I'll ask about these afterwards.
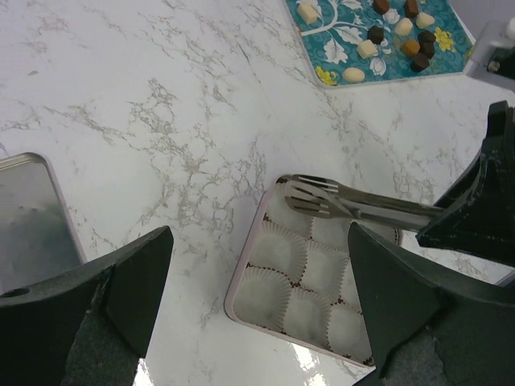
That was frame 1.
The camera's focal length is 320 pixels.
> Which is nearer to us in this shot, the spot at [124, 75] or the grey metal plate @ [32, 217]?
That's the grey metal plate @ [32, 217].
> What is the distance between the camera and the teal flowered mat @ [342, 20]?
About 578 millimetres from the camera.
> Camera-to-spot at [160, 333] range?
Approximately 351 millimetres.
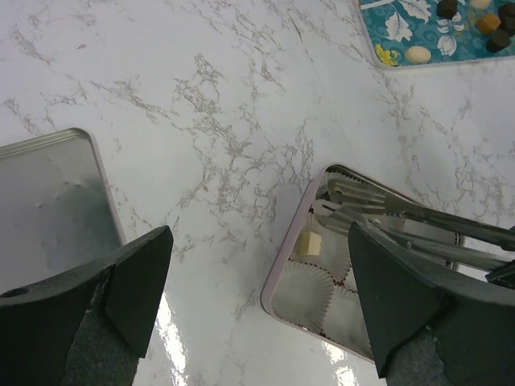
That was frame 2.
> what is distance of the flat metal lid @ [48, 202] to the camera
Roughly 352 millimetres from the viewpoint.
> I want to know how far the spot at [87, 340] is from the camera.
The spot at [87, 340] sits about 77 millimetres away.
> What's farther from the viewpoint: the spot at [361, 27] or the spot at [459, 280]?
It's the spot at [361, 27].
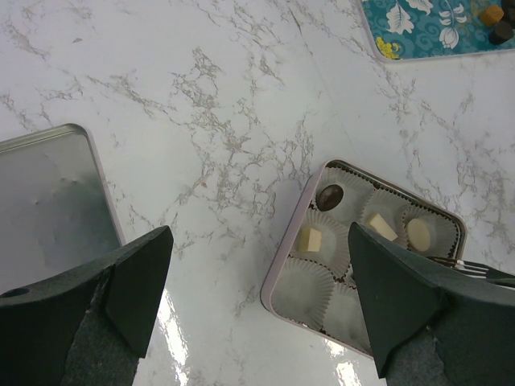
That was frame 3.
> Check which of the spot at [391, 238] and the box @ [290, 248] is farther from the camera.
the spot at [391, 238]
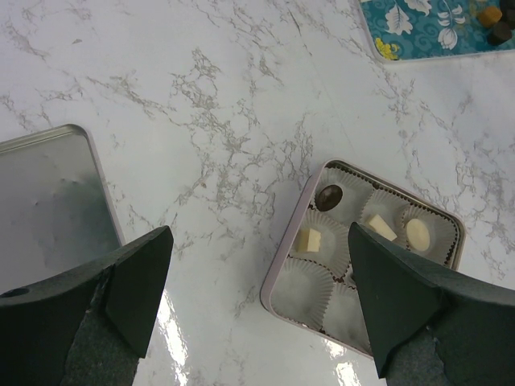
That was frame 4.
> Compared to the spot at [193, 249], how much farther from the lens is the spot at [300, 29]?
97 millimetres farther.
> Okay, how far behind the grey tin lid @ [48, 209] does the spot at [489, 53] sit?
Around 150 millimetres deeper.
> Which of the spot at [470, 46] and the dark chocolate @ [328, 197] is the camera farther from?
The spot at [470, 46], I'd say.
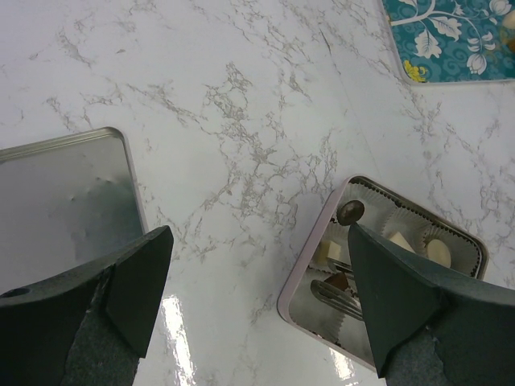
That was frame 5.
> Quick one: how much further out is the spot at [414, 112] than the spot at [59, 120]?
Something like 64 millimetres.
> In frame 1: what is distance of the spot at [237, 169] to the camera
I'd estimate 437 millimetres.
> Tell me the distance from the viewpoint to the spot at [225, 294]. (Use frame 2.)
Looks like 354 millimetres.
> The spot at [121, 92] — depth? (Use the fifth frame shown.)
About 413 millimetres.
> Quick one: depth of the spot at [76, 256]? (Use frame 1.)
Looks like 355 millimetres.
